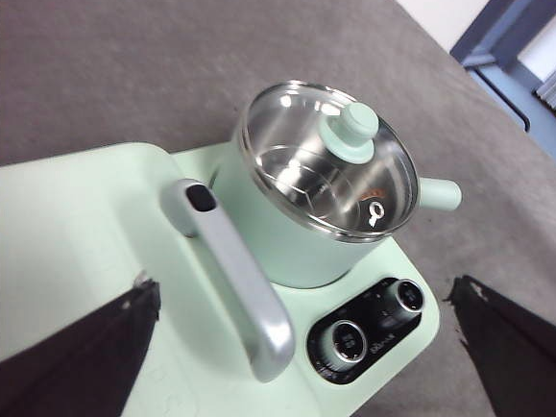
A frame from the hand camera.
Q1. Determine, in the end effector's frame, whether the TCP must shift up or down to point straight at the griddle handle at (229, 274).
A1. down

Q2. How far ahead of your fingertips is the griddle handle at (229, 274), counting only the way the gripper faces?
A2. 129 millimetres

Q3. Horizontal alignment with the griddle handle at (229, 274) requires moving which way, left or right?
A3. left

